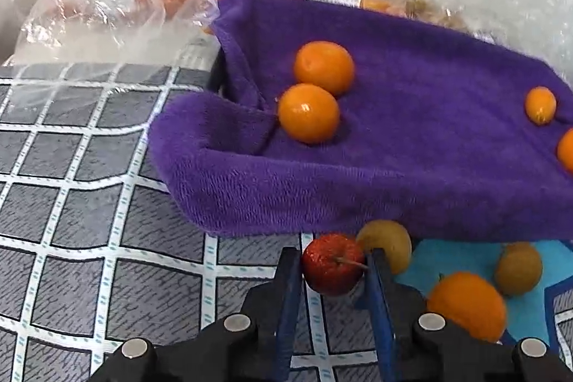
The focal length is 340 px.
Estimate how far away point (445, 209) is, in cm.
14.4
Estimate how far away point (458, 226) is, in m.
0.153
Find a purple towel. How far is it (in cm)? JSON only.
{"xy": [437, 148], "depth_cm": 20.7}
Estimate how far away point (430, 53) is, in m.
0.297
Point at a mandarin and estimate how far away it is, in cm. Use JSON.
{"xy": [308, 113], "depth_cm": 16.9}
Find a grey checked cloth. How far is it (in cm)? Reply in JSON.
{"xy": [44, 242], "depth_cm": 10.9}
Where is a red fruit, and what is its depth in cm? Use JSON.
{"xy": [330, 270], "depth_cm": 11.0}
